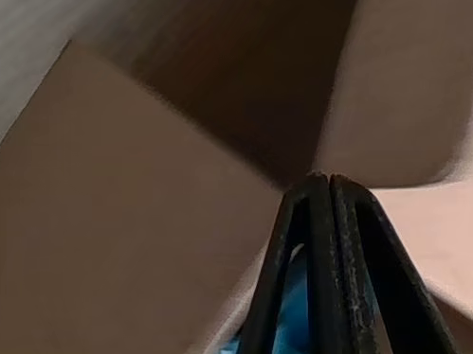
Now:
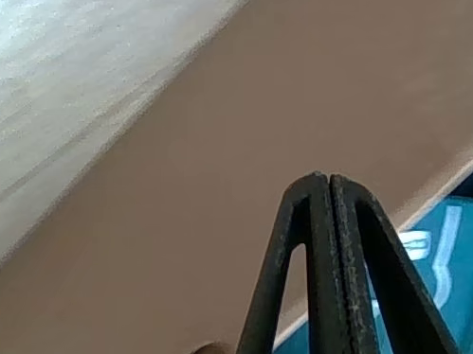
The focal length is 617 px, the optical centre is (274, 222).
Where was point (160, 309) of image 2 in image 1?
out of view
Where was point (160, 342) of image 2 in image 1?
out of view
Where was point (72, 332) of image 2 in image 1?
out of view
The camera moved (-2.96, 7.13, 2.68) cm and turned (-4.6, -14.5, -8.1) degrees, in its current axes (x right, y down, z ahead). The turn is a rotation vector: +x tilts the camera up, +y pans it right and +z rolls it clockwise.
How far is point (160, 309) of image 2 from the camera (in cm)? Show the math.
Same point in image 1: out of view, so can't triangulate
Estimated depth ≈ 17.2 cm
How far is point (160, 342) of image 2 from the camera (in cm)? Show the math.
Same point in image 1: out of view, so can't triangulate
Estimated depth ≈ 16.6 cm
